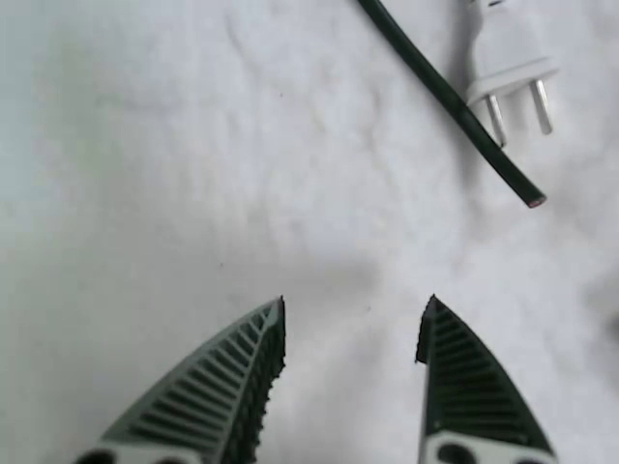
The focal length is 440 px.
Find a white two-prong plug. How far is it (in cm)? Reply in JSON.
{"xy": [508, 62], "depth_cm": 11.9}
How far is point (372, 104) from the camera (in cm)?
13.4
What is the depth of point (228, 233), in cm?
14.8
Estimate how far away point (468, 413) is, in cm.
8.4
